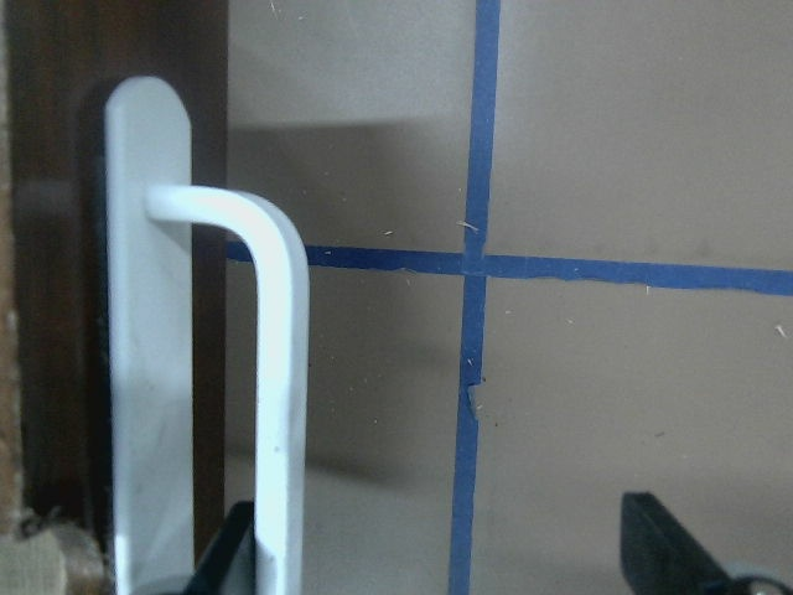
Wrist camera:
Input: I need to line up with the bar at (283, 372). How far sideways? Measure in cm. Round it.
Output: left 4
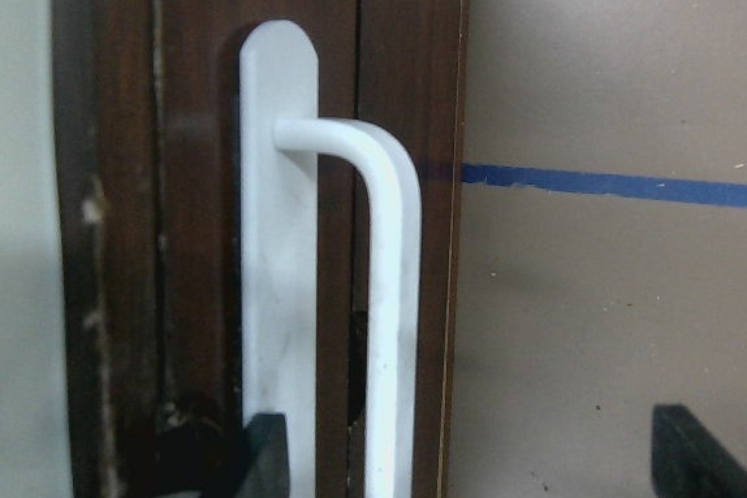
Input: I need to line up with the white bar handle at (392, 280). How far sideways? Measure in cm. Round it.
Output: left 2
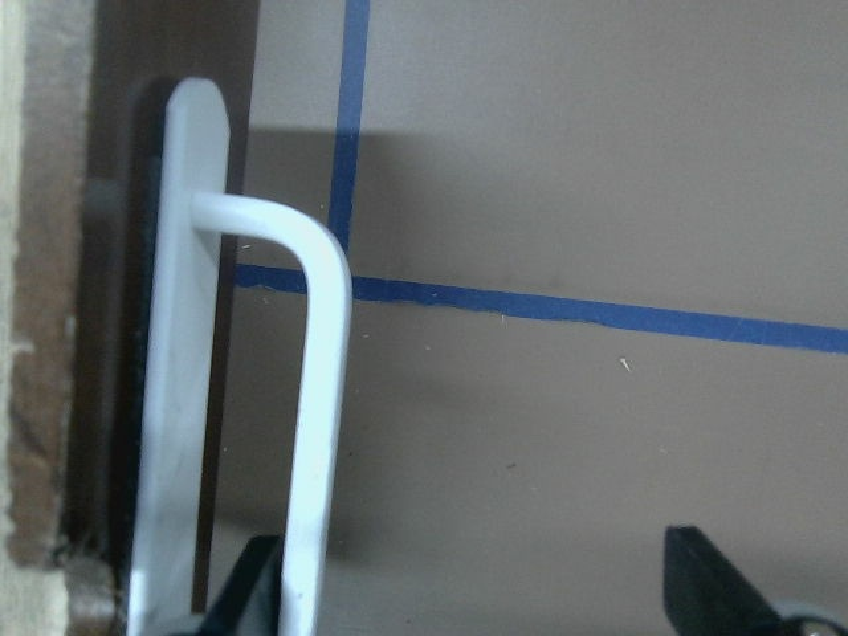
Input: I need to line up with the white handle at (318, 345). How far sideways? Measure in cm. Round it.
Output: left 4
